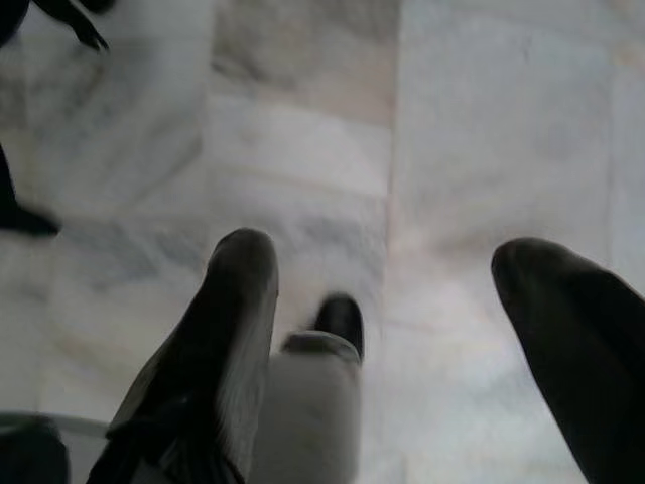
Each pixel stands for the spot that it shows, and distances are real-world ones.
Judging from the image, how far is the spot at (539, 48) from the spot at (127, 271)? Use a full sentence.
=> The spot at (127, 271) lies at a distance from the spot at (539, 48) of about 71.4 centimeters.
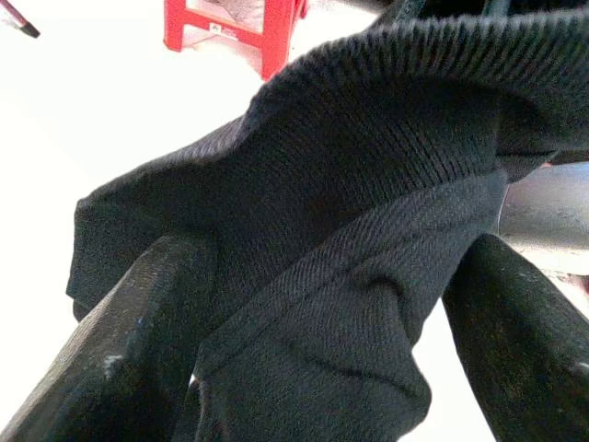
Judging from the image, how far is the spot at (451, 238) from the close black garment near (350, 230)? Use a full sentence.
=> The close black garment near (350, 230) lies at a distance from the spot at (451, 238) of about 1.8 centimeters.
